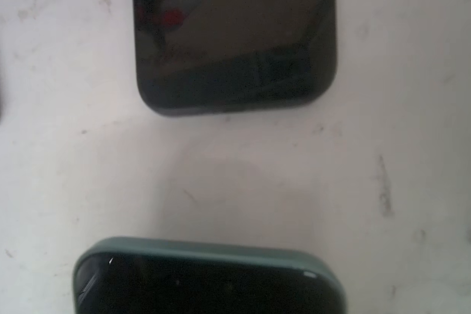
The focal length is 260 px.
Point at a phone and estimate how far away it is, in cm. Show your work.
Location: (235, 32)
Opposite edges: (135, 43), (335, 38)
Apparent span = √((335 - 135)² + (43 - 38)²) = 200 px
True span ≈ 7.2 cm
Distance from the camera = focal length × true span / apparent span = 260 × 7.2 / 200 = 9.4 cm
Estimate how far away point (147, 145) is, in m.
0.10
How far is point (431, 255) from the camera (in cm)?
9.3
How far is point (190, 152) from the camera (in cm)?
10.1
